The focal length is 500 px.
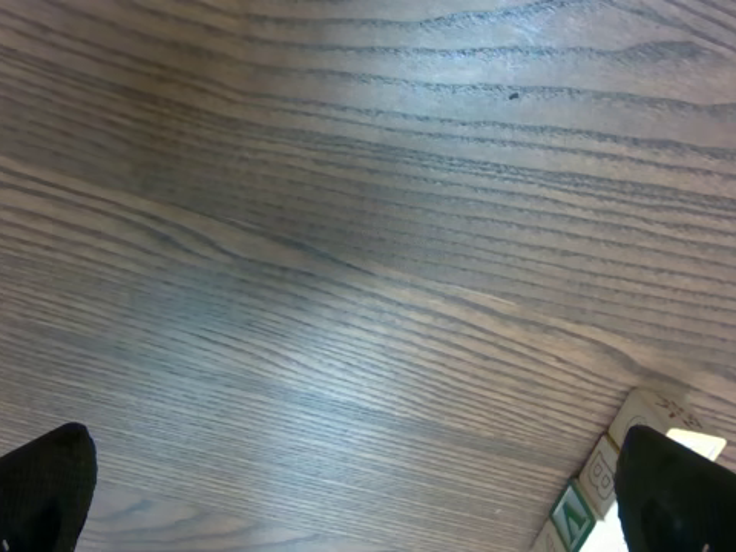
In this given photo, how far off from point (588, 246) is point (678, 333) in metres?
0.07

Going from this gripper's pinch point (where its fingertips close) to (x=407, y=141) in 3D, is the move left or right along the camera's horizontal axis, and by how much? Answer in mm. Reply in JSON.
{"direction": "right", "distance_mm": 20}

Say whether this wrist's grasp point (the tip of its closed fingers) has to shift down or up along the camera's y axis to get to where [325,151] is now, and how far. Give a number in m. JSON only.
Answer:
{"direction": "up", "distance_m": 0.082}

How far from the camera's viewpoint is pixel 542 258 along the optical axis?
8.55 inches

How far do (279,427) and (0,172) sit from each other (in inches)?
6.35

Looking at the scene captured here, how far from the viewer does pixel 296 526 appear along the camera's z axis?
27.0 cm

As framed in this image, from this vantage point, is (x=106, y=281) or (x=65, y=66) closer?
(x=65, y=66)

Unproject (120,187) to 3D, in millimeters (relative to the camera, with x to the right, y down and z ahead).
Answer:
(-98, -35, 192)

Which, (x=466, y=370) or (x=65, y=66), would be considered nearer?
(x=65, y=66)

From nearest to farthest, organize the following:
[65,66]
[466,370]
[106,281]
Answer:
[65,66], [106,281], [466,370]

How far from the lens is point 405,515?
0.27m

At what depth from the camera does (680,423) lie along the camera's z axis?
0.743 feet

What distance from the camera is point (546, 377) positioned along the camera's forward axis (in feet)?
0.79

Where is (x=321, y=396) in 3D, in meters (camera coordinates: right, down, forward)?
(-0.023, 0.057, 0.237)

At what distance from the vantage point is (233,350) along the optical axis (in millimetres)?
224

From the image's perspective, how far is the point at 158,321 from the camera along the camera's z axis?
216 mm

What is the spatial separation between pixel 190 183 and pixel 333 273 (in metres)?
0.07

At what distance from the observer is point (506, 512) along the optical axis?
27.6 centimetres

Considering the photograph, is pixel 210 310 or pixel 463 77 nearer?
pixel 463 77

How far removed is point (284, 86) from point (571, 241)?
133 mm

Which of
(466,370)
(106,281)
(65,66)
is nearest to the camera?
(65,66)

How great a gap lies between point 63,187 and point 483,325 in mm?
185

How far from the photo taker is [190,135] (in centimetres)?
18.6

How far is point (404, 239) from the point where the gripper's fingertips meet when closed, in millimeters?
126

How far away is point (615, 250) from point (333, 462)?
167 millimetres

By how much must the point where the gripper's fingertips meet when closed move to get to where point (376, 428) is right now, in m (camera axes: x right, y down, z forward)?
(0.009, 0.042, 0.152)

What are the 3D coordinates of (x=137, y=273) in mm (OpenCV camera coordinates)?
(-98, -1, 206)
